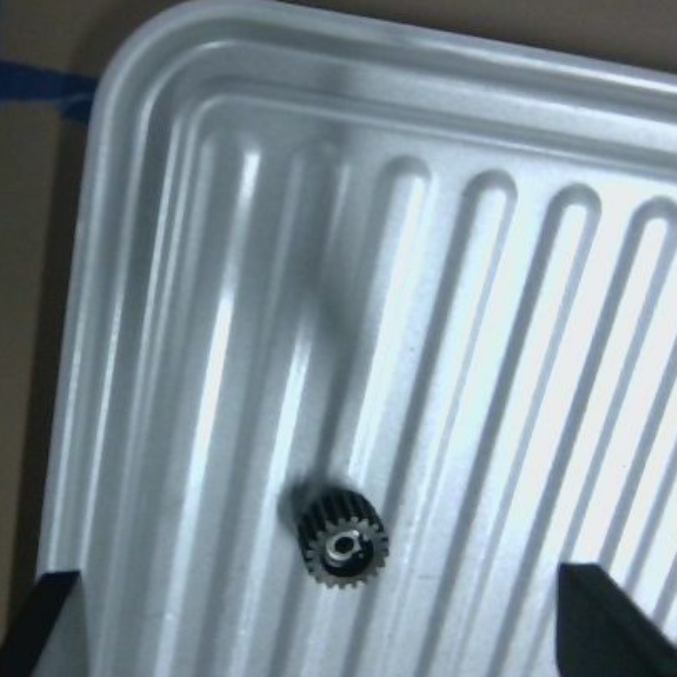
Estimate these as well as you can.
Relative to the end effector, the ribbed metal tray seen at <224, 237> falls on the left.
The TCP, moving up or down in the tool frame to center on the ribbed metal tray seen at <224, 237>, needs to go 71 mm up.
